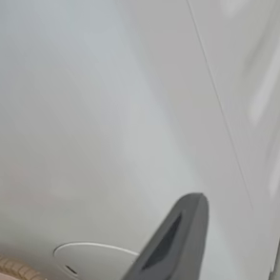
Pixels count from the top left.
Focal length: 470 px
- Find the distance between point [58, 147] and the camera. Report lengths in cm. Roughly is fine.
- I'd estimate 30 cm.
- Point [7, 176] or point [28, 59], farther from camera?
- That would be point [7, 176].
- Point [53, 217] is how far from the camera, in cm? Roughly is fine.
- 37 cm or so.
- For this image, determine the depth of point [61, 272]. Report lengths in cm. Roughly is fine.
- Estimated at 44 cm.
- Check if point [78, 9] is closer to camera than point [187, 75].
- Yes.
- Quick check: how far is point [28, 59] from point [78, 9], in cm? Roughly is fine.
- About 5 cm, straight-line.
